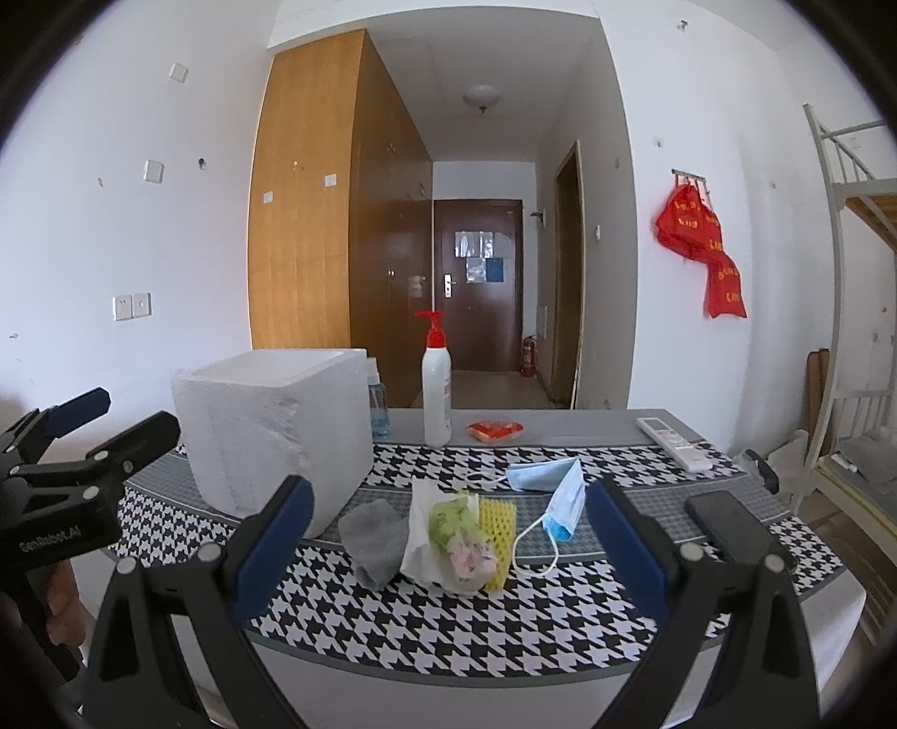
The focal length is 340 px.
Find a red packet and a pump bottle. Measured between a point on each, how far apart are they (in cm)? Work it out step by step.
Red packet: pixel (496, 430), depth ≈ 51.7 cm
Pump bottle: pixel (436, 387), depth ≈ 48.8 cm
Offset across the image ≈ 11.2 cm
Depth offset = 51.7 − 48.8 = 2.9 cm
Distance = √(offset across the image² + depth offset²) = √(11.2² + 2.9²) = 11.6 cm
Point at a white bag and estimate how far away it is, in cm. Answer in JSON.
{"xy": [421, 533], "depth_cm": 24.9}
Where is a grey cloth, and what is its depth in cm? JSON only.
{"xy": [376, 539], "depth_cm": 28.3}
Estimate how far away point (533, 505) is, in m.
0.364
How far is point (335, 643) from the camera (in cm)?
18.6
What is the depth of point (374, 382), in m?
0.528
